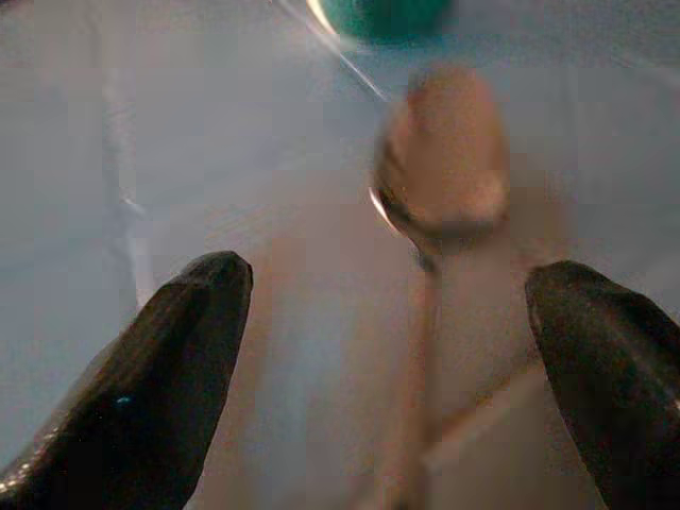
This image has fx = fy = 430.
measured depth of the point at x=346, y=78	0.180 metres.
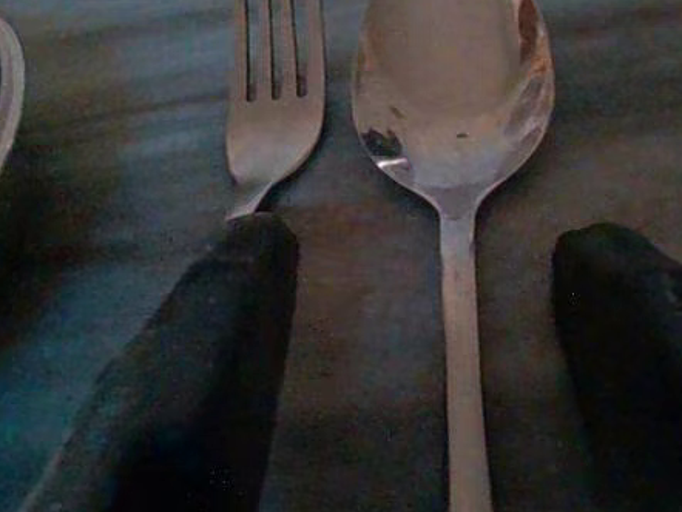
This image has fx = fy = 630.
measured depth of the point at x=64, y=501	0.055 metres.
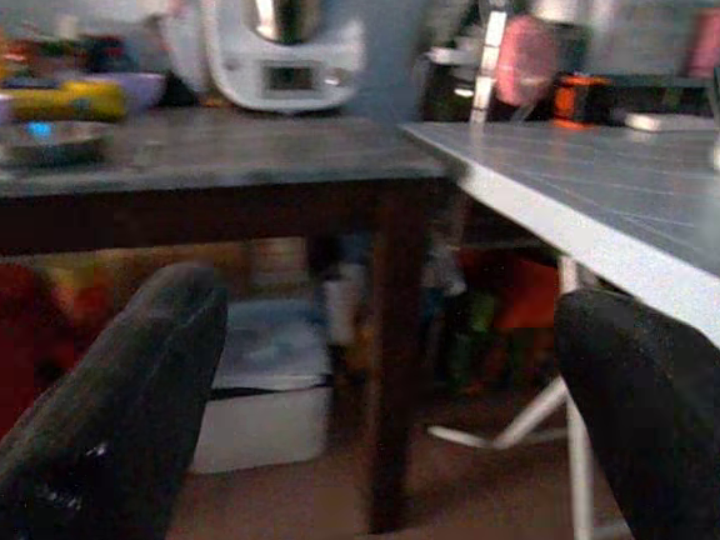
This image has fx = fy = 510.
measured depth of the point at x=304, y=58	0.903 metres.
